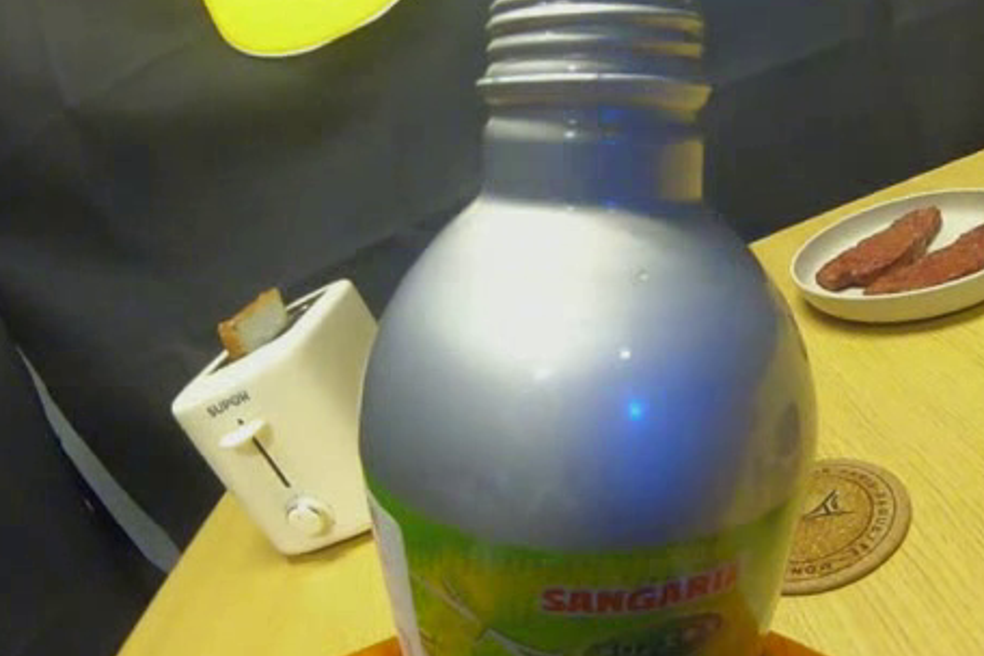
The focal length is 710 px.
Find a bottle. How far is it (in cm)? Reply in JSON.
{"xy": [588, 385], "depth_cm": 7.6}
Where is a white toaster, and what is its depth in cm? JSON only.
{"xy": [270, 402], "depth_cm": 42.8}
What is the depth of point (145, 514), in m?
0.859
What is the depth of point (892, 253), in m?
0.513
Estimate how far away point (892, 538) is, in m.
0.275
